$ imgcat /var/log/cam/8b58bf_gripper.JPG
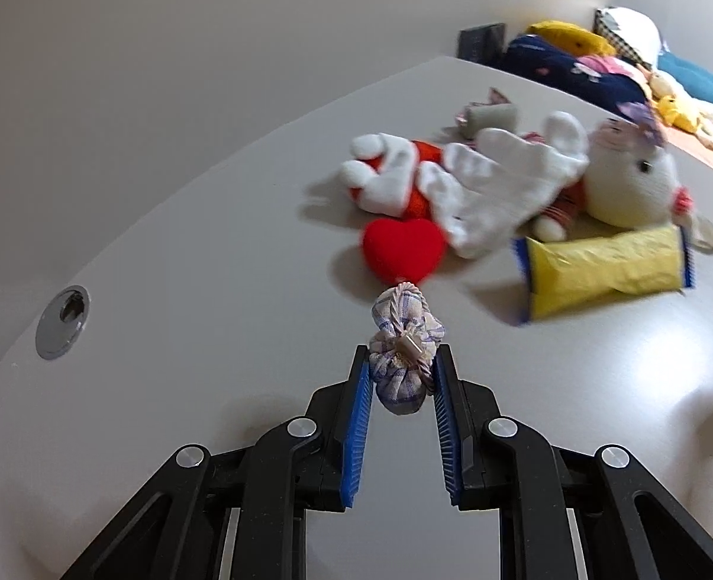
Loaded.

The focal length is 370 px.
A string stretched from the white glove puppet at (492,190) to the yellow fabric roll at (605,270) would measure 86 mm.
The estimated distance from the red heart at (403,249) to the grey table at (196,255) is 145 mm.
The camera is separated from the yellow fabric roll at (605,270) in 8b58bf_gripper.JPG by 174 mm.
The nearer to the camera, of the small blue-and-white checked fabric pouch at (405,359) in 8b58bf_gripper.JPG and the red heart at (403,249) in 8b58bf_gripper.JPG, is the small blue-and-white checked fabric pouch.
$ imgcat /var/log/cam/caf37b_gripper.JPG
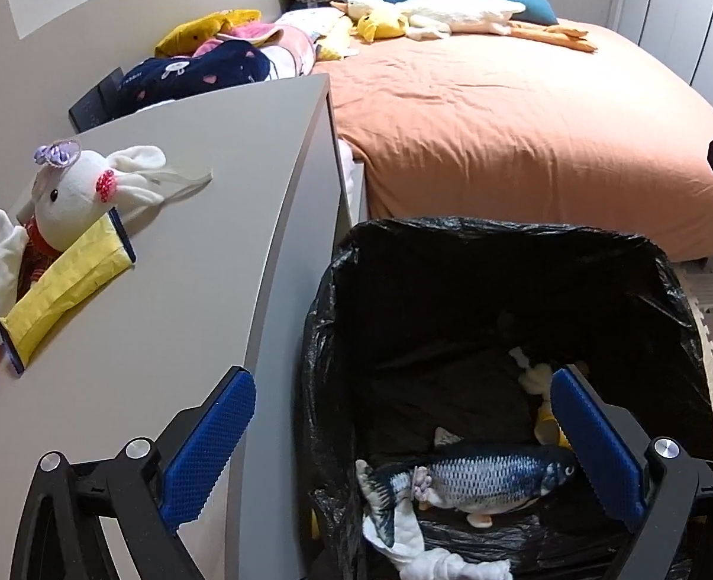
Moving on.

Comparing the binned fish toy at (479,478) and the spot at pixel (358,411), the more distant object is the spot at pixel (358,411).
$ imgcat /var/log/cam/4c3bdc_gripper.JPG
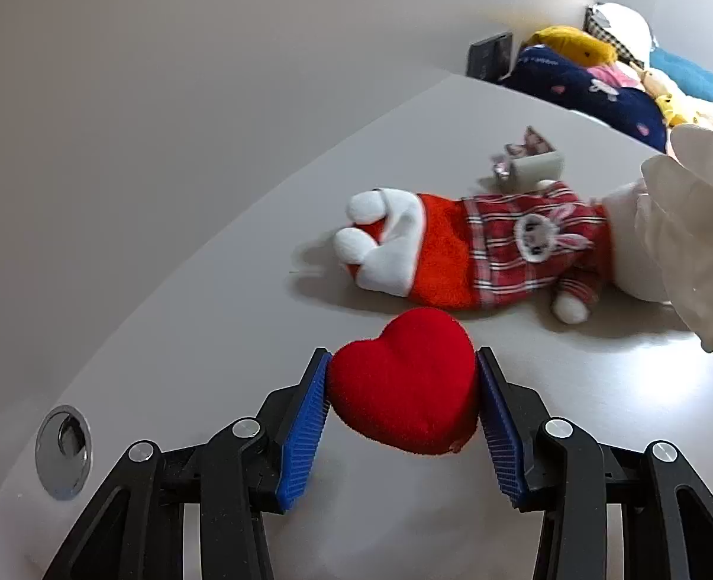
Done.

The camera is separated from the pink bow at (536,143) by 274 mm.
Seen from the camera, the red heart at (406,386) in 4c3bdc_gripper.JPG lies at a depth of 101 mm.
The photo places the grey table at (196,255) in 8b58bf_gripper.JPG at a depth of 239 mm.
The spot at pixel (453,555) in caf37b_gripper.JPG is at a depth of 303 mm.
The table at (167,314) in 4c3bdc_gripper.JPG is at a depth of 228 mm.
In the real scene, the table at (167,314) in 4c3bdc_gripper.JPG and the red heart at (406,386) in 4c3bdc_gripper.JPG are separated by 193 mm, point to point.
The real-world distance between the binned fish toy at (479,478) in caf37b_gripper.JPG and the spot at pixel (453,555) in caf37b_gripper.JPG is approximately 94 mm.
